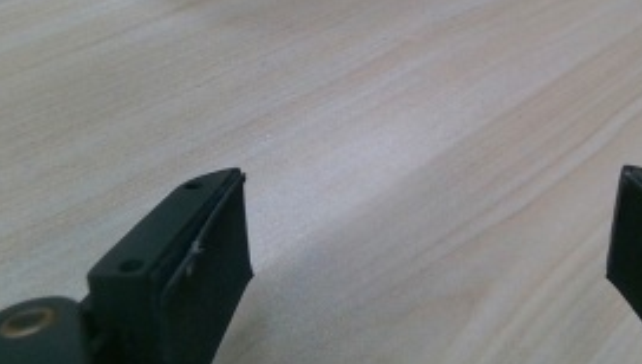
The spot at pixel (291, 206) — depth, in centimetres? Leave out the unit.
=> 13.9
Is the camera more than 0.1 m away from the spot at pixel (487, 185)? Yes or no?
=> Yes.
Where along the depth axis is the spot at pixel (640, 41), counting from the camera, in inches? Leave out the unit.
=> 7.1
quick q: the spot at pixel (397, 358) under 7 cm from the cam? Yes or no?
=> No.
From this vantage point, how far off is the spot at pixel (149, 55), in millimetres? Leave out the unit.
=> 155
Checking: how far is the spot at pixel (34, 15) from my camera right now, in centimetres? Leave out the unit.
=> 15.6
